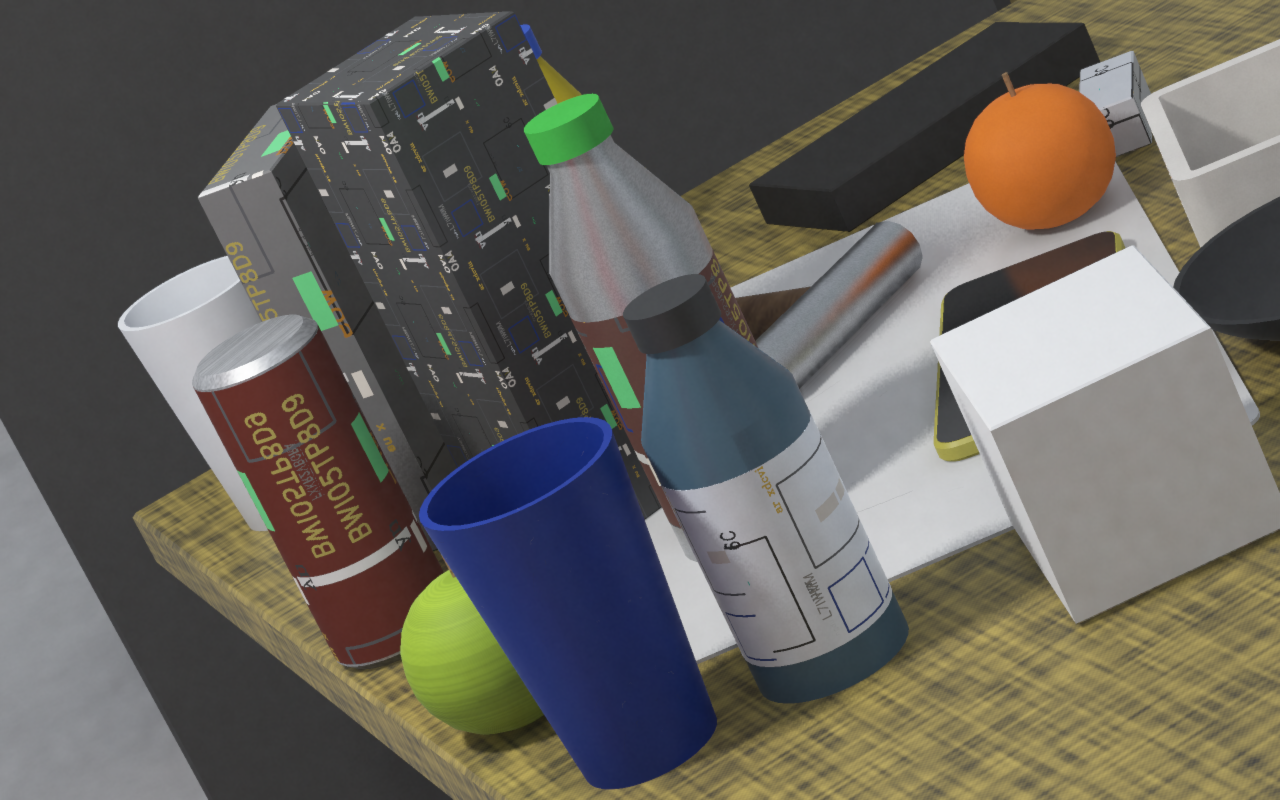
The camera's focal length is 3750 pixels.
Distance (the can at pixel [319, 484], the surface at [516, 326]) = 0.10 m.
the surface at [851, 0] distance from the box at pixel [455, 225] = 0.68 m.
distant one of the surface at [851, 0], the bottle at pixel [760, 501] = The surface at [851, 0].
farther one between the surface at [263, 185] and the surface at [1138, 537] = The surface at [263, 185].
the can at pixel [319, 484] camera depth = 1.42 m.
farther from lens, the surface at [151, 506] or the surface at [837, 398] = The surface at [151, 506].
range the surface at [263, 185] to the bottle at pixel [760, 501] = 0.33 m.
